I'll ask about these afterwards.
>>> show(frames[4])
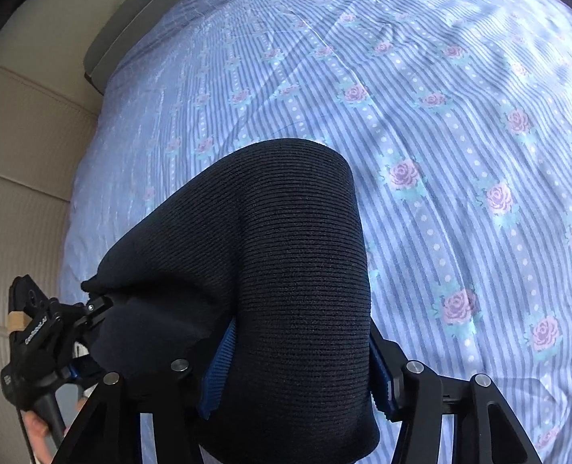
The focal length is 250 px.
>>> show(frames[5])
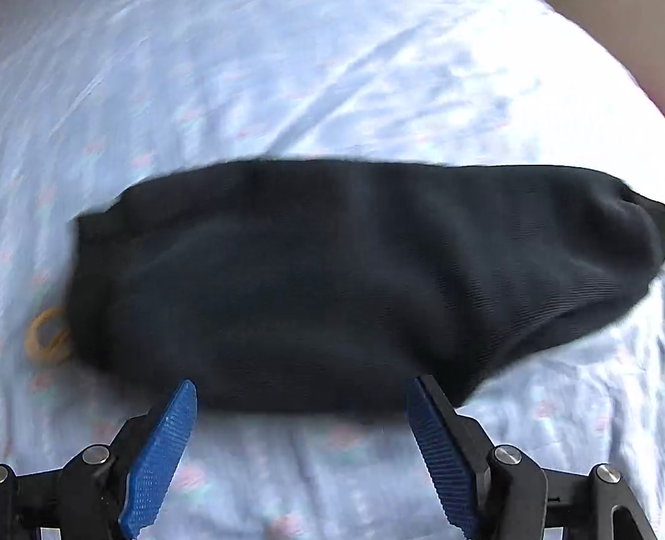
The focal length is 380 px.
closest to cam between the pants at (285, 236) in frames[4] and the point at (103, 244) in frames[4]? pants at (285, 236) in frames[4]
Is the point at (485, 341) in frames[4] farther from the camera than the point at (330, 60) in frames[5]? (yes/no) no
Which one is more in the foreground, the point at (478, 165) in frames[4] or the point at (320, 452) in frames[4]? point at (320, 452) in frames[4]
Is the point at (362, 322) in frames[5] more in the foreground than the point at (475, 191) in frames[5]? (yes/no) yes
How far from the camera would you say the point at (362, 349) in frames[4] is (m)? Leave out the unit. 0.081
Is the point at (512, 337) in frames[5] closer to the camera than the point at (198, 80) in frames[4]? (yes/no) yes
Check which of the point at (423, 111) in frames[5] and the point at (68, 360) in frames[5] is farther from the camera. point at (423, 111) in frames[5]
